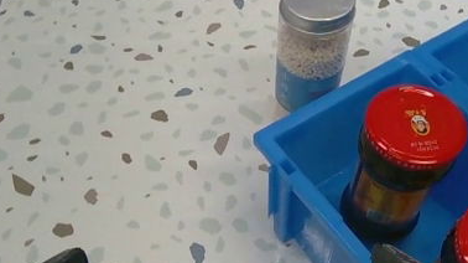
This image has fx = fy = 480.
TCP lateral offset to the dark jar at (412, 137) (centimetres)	right: 10.8
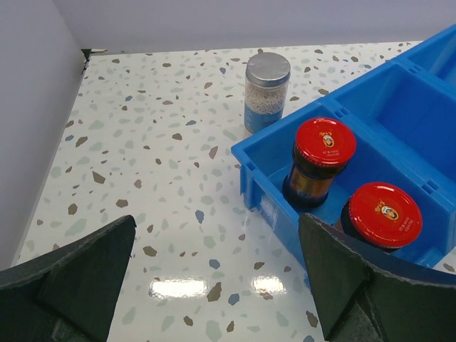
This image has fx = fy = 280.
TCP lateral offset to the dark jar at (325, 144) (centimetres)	right: 11.0
